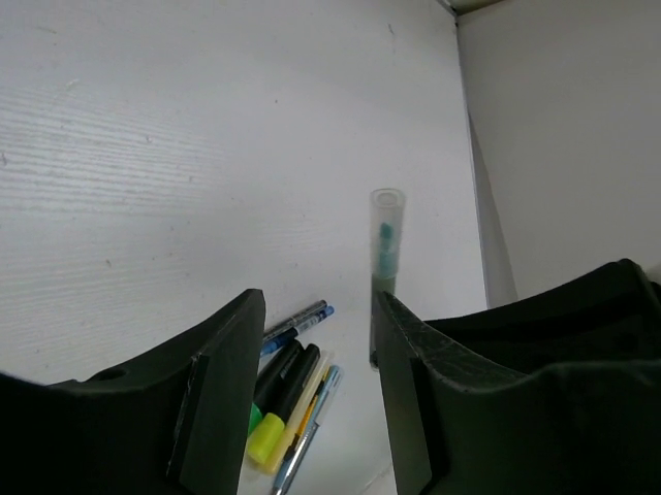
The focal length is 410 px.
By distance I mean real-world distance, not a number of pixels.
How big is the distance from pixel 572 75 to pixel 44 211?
86.7cm

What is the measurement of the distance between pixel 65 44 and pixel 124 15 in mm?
52

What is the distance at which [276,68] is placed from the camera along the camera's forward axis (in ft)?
1.296

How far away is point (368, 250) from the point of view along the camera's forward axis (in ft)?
1.605

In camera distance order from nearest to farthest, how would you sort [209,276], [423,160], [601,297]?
[601,297] < [209,276] < [423,160]

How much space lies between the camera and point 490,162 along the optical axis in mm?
846

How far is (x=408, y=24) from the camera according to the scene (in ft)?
2.049

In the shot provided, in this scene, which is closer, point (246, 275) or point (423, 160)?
point (246, 275)

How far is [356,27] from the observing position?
1.678ft

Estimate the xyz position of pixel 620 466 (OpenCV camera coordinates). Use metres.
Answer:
(0.021, 0.016, 0.029)

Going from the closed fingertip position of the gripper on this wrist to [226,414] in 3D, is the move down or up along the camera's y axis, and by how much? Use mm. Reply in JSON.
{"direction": "down", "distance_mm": 23}

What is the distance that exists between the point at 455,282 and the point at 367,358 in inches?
11.07

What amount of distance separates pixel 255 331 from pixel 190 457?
61 millimetres

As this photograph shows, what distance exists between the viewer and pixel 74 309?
245 mm

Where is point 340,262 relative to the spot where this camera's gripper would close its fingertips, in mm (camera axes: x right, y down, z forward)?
(13, -6, 297)

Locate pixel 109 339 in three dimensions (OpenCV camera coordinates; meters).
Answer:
(-0.144, 0.056, 0.259)

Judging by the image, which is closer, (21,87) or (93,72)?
(21,87)

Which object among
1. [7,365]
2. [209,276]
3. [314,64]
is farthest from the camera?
[314,64]

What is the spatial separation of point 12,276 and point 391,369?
22.7 centimetres

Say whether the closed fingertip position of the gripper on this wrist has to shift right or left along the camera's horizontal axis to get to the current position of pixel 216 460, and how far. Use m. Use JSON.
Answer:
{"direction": "left", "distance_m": 0.020}

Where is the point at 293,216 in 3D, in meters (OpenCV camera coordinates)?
(-0.039, -0.037, 0.397)

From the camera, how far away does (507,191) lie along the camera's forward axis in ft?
2.727

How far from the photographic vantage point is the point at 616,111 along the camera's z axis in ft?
2.372

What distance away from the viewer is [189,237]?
309 millimetres

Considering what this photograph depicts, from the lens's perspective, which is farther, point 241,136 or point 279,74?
point 279,74

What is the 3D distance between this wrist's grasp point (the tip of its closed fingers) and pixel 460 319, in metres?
0.093

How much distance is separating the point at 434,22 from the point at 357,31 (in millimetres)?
271
